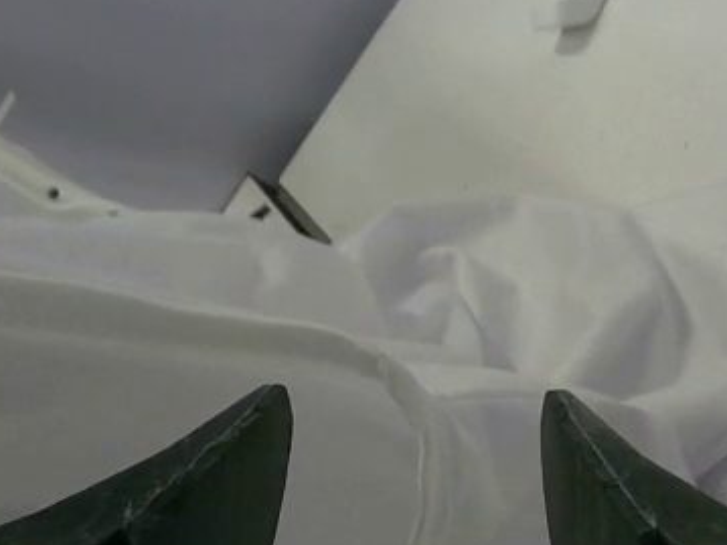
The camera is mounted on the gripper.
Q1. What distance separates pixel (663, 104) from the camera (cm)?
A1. 39.5 centimeters.

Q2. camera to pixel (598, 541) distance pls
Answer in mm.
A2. 91 millimeters.

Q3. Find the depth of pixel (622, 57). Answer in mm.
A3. 438 millimeters.

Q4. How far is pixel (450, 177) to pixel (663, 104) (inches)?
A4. 6.2 inches.

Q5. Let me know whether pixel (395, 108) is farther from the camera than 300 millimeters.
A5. Yes.

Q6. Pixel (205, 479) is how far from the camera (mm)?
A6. 100 millimeters.

